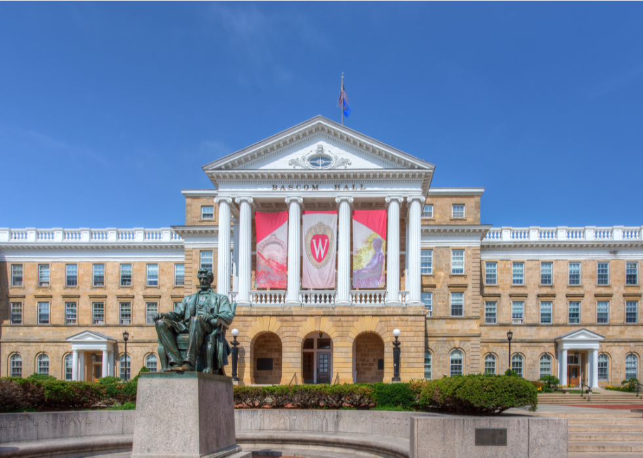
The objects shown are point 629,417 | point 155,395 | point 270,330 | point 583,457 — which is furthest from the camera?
point 270,330

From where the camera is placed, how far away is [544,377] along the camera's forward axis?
4303 cm

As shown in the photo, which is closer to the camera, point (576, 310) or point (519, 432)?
point (519, 432)

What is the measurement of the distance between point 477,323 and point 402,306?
12.2m

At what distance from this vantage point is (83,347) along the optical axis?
4984cm

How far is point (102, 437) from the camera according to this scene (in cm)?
1498

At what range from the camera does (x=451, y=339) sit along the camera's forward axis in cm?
4625

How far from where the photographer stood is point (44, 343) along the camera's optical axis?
5131cm

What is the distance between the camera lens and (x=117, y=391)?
19.2 meters

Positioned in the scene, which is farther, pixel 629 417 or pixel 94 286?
pixel 94 286

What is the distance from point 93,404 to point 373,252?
2148cm

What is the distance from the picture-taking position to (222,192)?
39.2 m

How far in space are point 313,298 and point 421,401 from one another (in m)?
19.5

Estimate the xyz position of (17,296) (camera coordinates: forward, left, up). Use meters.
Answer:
(52.28, 26.95, -5.99)

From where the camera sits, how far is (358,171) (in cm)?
3825

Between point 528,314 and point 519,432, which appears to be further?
point 528,314

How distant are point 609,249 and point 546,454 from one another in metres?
43.7

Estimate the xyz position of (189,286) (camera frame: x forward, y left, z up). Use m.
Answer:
(49.84, 11.17, -4.88)

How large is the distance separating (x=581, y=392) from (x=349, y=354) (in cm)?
1640

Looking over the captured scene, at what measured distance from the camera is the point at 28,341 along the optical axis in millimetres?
51406

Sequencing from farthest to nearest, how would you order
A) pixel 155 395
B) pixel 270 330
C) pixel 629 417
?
1. pixel 270 330
2. pixel 629 417
3. pixel 155 395

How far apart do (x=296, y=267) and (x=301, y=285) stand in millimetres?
2239

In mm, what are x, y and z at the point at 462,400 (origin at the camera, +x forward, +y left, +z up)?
(15430, -3699, -4480)
